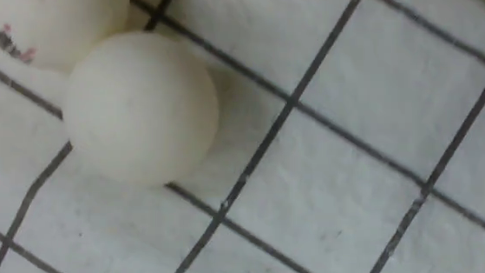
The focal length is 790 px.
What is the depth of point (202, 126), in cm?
20.9
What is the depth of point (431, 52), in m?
0.234
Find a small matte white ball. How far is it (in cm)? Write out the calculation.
Position in the image: (141, 111)
Edge pixels: (87, 55), (197, 165)
Size in pixels = sqrt((197 - 87)^2 + (165 - 55)^2) = 156 px
Real size: about 3.9 cm
Distance from the camera = focal length * real size / size in pixels = 790 * 3.9 / 156 = 19.8 cm
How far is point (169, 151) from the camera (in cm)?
20.7
